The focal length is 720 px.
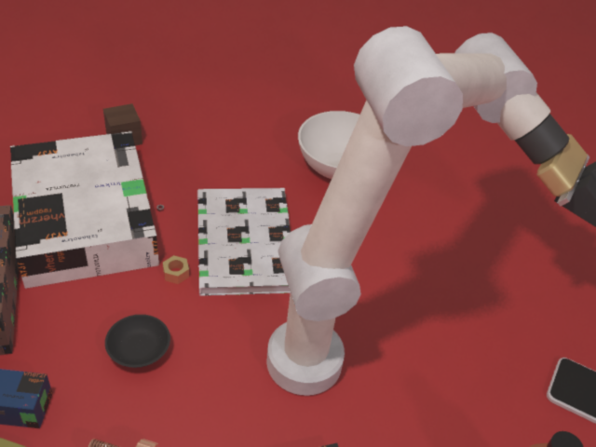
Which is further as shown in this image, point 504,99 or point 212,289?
point 212,289

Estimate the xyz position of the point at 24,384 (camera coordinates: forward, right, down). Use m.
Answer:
(0.790, -0.300, 0.177)

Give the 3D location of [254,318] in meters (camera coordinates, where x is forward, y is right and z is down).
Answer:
(0.930, -0.056, 0.124)

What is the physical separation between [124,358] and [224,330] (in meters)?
0.129

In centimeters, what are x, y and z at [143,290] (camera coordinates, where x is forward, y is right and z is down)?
(94.9, -20.4, 8.8)

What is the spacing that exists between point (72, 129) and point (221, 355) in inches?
19.81

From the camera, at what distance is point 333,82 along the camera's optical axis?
1.328 meters

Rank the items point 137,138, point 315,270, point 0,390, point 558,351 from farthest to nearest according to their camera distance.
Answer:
point 137,138 → point 558,351 → point 0,390 → point 315,270

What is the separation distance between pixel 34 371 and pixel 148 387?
136 millimetres

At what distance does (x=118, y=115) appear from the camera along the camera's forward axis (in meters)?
1.128

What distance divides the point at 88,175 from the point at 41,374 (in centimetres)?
31.4

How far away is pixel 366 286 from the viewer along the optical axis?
98.5cm

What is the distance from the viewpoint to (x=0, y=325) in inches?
32.39

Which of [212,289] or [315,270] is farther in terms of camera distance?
[212,289]

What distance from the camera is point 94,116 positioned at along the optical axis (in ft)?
3.930

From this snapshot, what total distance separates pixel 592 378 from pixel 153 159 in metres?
0.706

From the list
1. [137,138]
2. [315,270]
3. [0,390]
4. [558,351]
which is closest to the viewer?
[315,270]

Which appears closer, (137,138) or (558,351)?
(558,351)

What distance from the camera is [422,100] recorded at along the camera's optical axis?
1.901ft

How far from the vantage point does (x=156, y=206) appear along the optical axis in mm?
1061

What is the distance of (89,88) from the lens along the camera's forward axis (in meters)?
1.254

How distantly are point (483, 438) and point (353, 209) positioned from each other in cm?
35.0

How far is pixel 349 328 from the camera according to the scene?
36.71 inches
